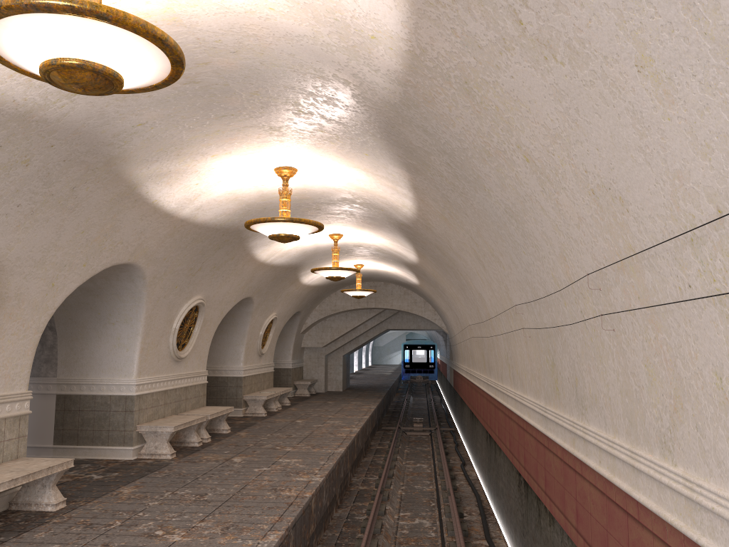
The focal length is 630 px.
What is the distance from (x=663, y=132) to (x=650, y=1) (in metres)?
0.48

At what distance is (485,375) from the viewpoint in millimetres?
11138

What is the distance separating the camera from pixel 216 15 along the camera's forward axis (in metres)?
4.30

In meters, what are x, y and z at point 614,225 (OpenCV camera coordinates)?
(1.16, -0.22, 2.94)

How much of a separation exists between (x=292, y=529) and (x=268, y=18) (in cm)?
483

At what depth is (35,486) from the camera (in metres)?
6.80

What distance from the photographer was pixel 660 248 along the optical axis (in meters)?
2.56

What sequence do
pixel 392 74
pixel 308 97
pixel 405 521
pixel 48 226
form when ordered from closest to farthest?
pixel 392 74 < pixel 308 97 < pixel 48 226 < pixel 405 521

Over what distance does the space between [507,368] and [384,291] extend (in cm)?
1418

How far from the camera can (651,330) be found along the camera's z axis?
9.58 feet

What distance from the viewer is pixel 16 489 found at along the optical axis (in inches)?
272

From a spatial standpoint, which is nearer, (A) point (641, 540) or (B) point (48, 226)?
(A) point (641, 540)

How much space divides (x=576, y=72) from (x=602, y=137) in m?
0.30

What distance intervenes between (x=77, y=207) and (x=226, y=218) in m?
3.11

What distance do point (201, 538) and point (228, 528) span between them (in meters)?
0.36

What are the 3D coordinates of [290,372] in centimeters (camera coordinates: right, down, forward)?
(-256, 339, 2168)

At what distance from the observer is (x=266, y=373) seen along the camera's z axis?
18.2 m

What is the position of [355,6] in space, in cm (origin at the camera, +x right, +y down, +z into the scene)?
(-5, -153, 362)

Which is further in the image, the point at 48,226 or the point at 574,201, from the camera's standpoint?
the point at 48,226

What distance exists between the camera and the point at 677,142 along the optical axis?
2098 millimetres

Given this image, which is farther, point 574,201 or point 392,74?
point 392,74

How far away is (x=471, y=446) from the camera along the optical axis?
15776mm

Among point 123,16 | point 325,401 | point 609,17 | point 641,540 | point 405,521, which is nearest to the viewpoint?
point 609,17
